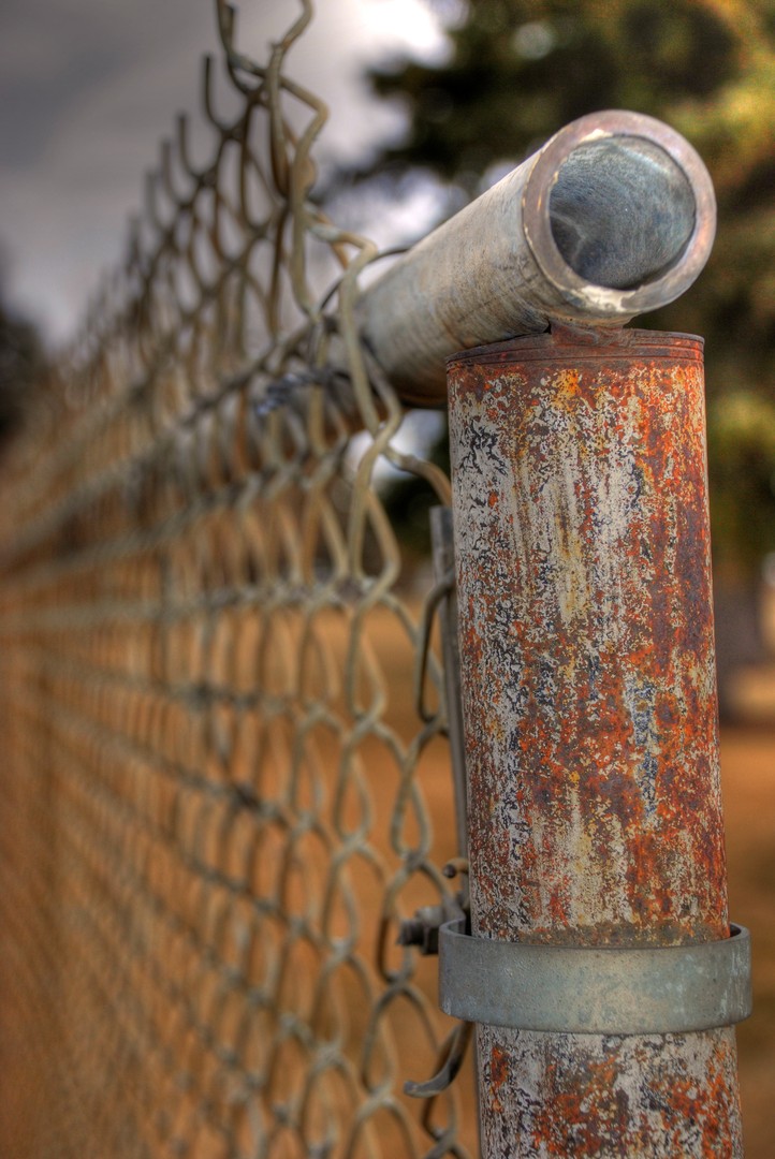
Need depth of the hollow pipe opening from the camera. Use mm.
421 mm
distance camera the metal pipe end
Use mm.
421 mm
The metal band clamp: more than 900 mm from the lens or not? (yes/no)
No
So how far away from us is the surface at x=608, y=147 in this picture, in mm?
414 mm
